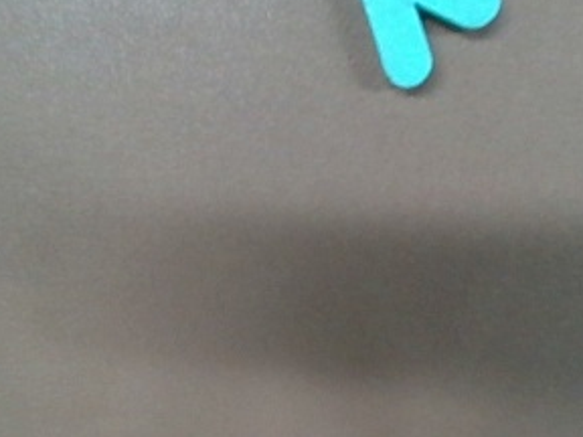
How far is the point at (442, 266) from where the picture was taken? 15.0 cm
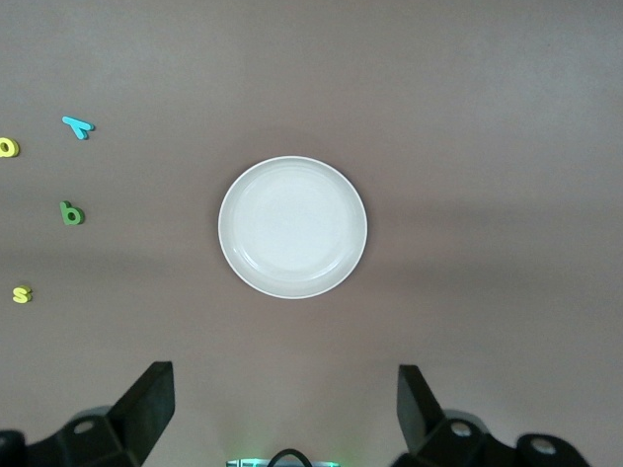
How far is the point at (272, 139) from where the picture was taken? 49.8 cm
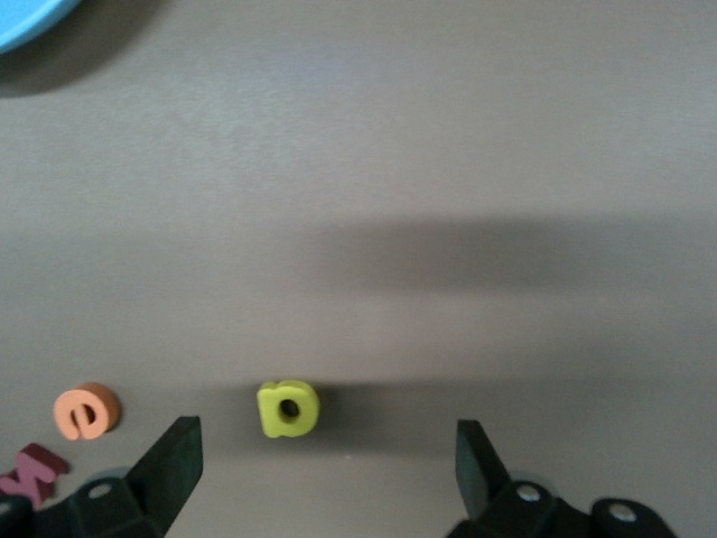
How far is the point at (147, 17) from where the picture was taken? 16.9 cm
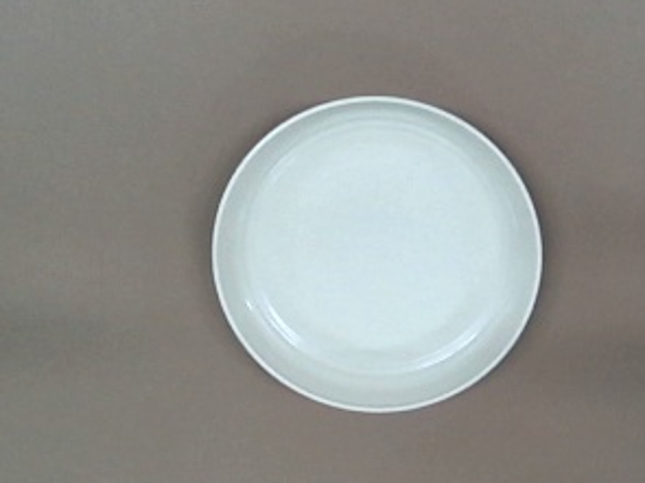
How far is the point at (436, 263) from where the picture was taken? 52.5 cm
